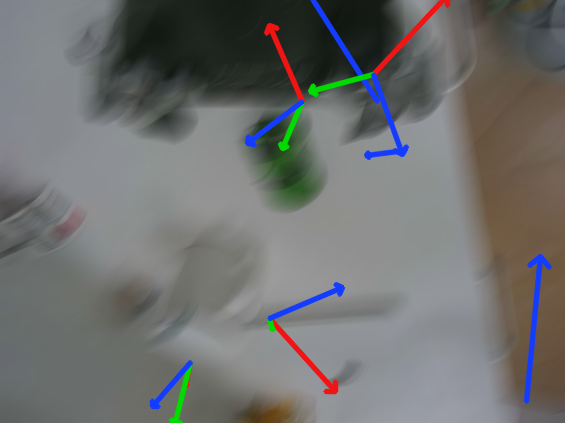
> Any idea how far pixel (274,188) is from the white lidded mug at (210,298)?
It comes to 0.118 metres.
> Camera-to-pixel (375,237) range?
Close to 0.328 metres.
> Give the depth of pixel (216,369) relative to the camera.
0.615 metres or so.
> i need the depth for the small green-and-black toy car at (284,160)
Estimated at 0.256 metres.
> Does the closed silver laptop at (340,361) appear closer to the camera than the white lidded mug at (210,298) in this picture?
no
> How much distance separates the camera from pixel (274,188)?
Maybe 0.285 metres.
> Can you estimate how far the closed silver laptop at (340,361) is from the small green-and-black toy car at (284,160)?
It comes to 0.349 metres.
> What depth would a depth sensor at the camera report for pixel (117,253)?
About 0.417 metres from the camera.
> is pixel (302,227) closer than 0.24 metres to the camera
no
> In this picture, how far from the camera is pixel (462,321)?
The depth is 0.394 metres.
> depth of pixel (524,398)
It's 2.021 metres away.
